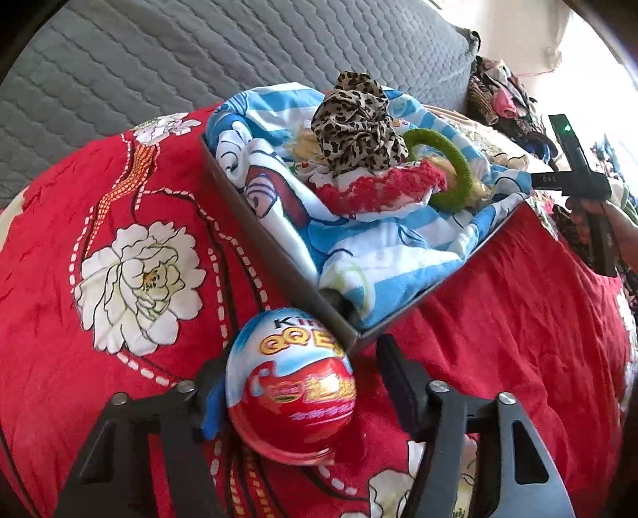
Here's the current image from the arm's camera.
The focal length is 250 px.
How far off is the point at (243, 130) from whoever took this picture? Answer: 0.172 m
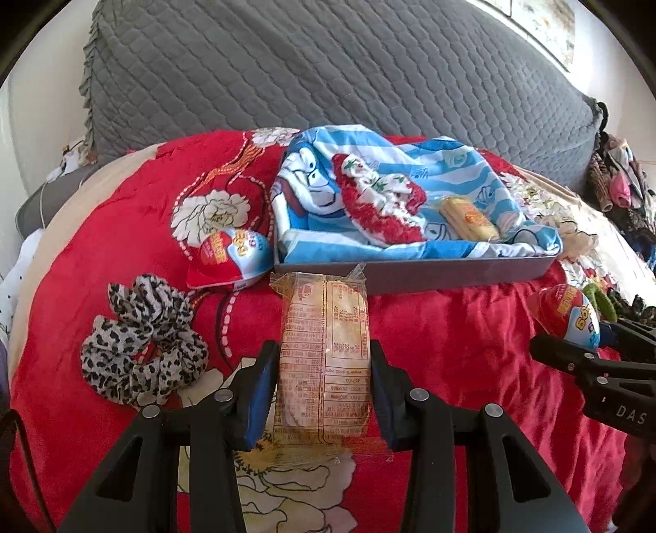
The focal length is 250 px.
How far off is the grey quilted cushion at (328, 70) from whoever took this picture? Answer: 0.439 m
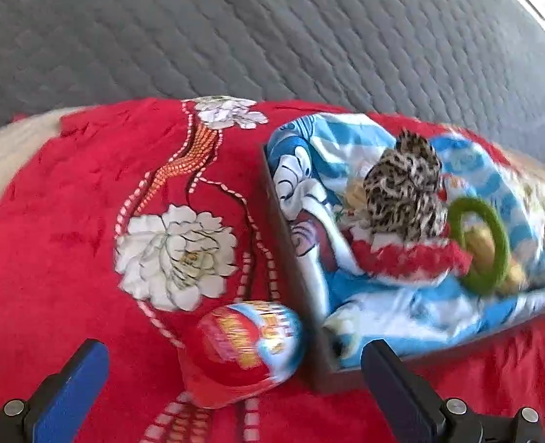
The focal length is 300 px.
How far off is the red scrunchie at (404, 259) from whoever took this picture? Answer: 0.174 m
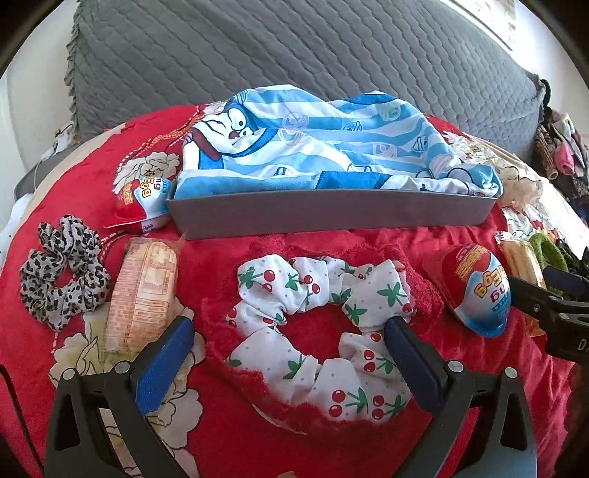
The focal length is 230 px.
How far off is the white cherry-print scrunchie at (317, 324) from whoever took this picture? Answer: 0.119 m
